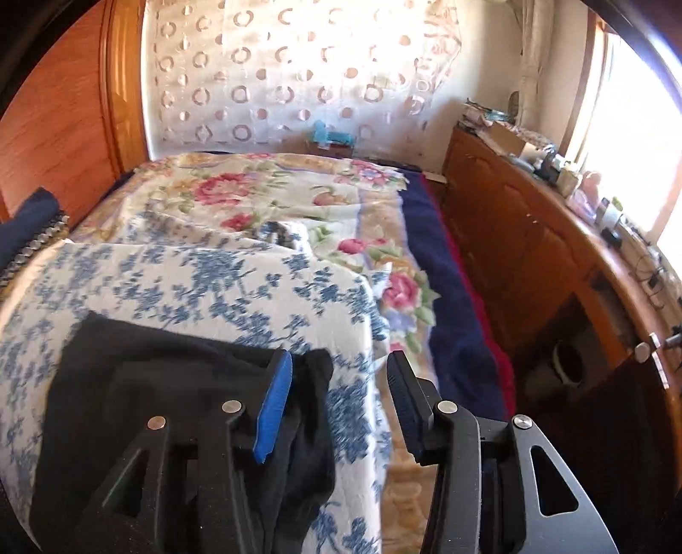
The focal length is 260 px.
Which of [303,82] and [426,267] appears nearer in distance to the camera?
[426,267]

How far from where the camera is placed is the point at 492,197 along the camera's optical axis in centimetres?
119.9

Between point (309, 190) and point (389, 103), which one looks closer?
point (309, 190)

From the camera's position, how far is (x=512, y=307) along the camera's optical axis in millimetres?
1052

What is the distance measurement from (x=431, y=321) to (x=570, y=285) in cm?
62.1

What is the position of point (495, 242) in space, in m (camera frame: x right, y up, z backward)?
(0.789, 0.240, -1.189)

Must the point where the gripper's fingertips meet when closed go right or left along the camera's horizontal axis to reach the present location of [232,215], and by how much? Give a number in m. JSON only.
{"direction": "left", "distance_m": 0.383}

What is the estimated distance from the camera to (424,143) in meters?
1.66

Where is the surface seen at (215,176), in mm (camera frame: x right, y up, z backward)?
(-572, 523, -1070)

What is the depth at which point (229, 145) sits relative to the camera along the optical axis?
1.62m

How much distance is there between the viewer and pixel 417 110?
1.49 meters

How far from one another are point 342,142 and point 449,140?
80.8cm

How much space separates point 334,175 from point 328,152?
653mm

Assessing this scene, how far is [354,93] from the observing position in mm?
1413

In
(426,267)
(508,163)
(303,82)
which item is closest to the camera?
(426,267)

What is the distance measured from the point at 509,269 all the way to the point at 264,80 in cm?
182.0

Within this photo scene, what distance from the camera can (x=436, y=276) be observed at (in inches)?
30.84

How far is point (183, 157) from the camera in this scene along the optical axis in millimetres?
1172

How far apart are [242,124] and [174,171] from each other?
72.1 centimetres

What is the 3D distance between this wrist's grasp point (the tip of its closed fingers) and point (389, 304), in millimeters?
567

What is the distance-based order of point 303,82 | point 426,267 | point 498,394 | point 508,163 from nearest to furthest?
point 498,394
point 426,267
point 508,163
point 303,82

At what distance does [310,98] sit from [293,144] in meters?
0.36

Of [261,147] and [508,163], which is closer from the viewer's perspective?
[508,163]

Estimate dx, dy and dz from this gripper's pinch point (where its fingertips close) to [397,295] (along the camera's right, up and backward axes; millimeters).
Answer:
(154, 23, -581)

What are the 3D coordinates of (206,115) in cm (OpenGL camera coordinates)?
(-93.5, 122.3, -142.2)

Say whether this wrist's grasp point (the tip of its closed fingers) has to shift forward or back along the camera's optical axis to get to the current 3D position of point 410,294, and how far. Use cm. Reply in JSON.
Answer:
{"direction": "forward", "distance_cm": 58.8}

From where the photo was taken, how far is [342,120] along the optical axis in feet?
5.09
